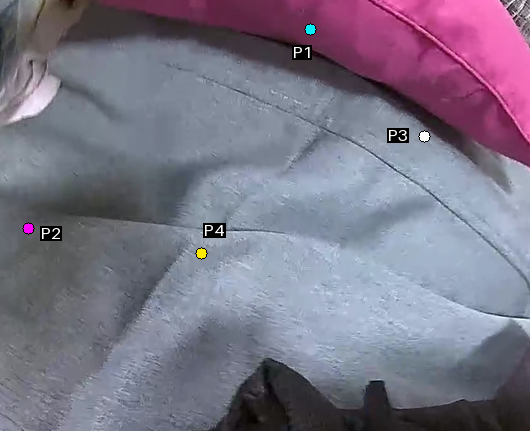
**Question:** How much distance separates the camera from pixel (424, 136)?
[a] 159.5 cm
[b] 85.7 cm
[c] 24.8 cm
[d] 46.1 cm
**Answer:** c

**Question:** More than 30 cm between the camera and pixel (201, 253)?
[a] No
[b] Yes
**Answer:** a

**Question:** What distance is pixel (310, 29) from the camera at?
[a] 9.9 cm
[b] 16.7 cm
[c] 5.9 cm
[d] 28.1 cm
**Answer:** b

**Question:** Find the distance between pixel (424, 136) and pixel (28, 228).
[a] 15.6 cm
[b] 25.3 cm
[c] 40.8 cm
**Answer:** b

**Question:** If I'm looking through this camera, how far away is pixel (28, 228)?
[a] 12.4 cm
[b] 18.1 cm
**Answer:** b

